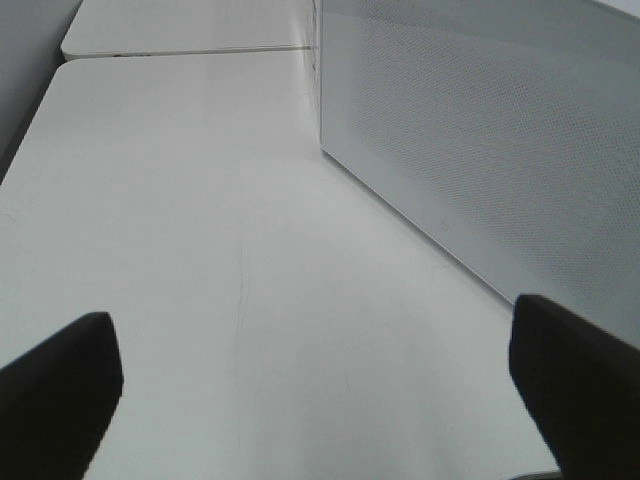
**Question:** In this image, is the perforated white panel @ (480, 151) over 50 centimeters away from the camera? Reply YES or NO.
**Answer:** NO.

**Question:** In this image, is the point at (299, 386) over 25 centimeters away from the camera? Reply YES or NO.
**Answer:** YES.

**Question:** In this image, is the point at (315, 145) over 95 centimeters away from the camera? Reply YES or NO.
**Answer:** NO.

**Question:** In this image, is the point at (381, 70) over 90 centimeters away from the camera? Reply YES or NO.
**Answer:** NO.

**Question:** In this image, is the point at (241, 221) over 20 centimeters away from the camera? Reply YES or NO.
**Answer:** YES.

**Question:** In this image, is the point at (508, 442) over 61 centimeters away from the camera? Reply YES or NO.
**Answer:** NO.

